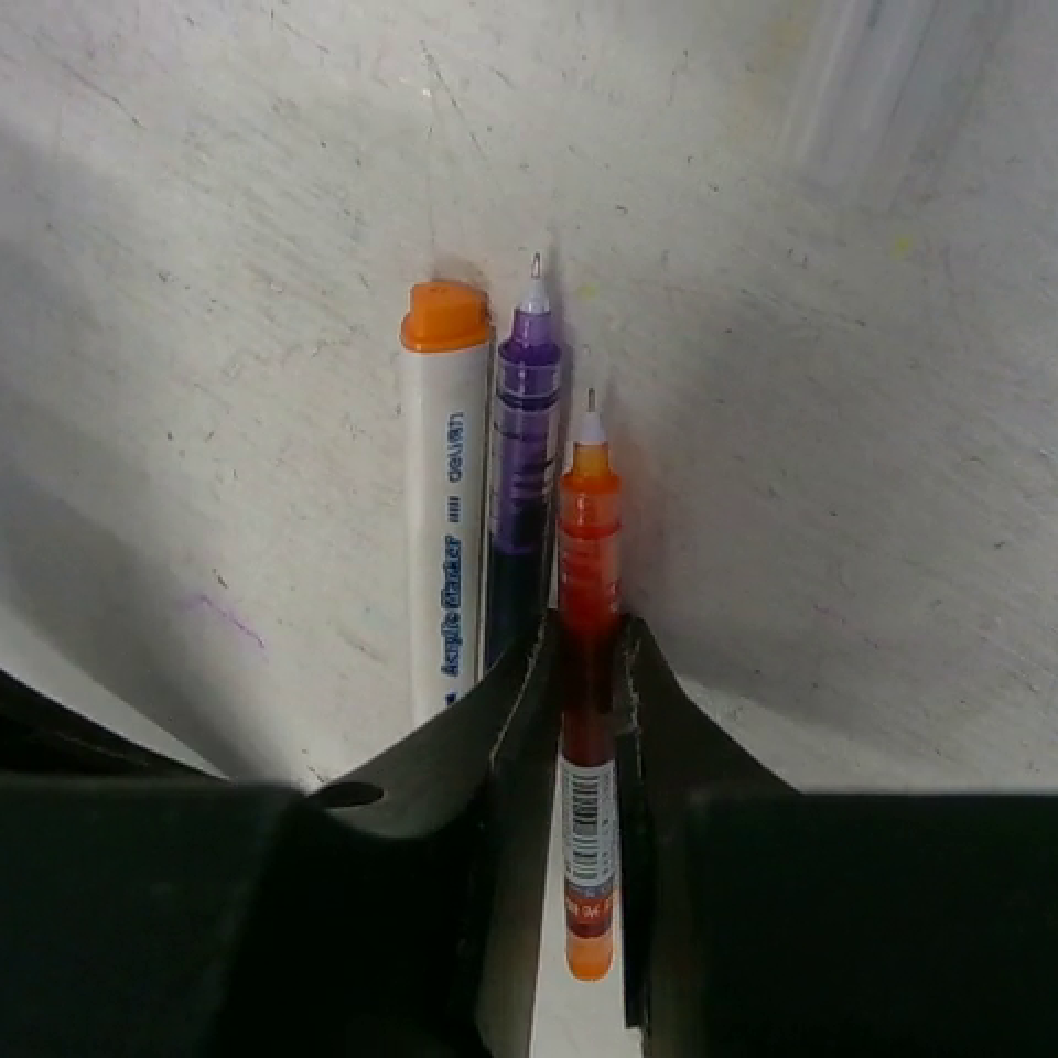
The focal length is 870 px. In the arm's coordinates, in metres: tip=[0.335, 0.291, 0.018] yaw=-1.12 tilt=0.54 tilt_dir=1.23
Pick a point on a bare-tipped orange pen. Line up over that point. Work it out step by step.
Bare-tipped orange pen: pixel (591, 519)
Spot straight below the gripper: (589, 638)
Offset right in the image ≈ 0.003 m
Offset up in the image ≈ 0.027 m
Image right, in the arm's axes = (cos(yaw), sin(yaw)) = (cos(-1.12), sin(-1.12)) = (0.436, -0.900)
Image up, in the arm's axes = (-sin(yaw), cos(yaw)) = (0.900, 0.436)
Move = offset right × image right + offset up × image up = 0.003 × (0.436, -0.900) + 0.027 × (0.900, 0.436) = (0.026, 0.009) m
New position = tip + move = (0.335, 0.291) + (0.026, 0.009) = (0.361, 0.300) m
Length of the move = √(0.026² + 0.009²) = 0.028 m
Lined up before moving (within 0.02 m)? 0.028 ≥ 0.02, so no
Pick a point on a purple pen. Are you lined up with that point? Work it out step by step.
Purple pen: pixel (521, 444)
Spot straight below the gripper: (589, 638)
Offset right in the image ≈ -0.007 m
Offset up in the image ≈ 0.038 m
Image right, in the arm's axes = (cos(yaw), sin(yaw)) = (cos(-1.12), sin(-1.12)) = (0.436, -0.900)
Image up, in the arm's axes = (-sin(yaw), cos(yaw)) = (0.900, 0.436)
Move = offset right × image right + offset up × image up = -0.007 × (0.436, -0.900) + 0.038 × (0.900, 0.436) = (0.031, 0.023) m
New position = tip + move = (0.335, 0.291) + (0.031, 0.023) = (0.366, 0.314) m
Length of the move = √(0.031² + 0.023²) = 0.039 m
Lined up (within 0.02 m)? 0.039 ≥ 0.02, so no
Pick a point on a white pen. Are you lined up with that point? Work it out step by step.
White pen: pixel (446, 552)
Spot straight below the gripper: (589, 638)
Offset right in the image ≈ -0.023 m
Offset up in the image ≈ 0.016 m
Image right, in the arm's axes = (cos(yaw), sin(yaw)) = (cos(-1.12), sin(-1.12)) = (0.436, -0.900)
Image up, in the arm's axes = (-sin(yaw), cos(yaw)) = (0.900, 0.436)
Move = offset right × image right + offset up × image up = -0.023 × (0.436, -0.900) + 0.016 × (0.900, 0.436) = (0.004, 0.028) m
New position = tip + move = (0.335, 0.291) + (0.004, 0.028) = (0.339, 0.319) m
Length of the move = √(0.004² + 0.028²) = 0.028 m
Lined up (within 0.02 m)? 0.028 ≥ 0.02, so no
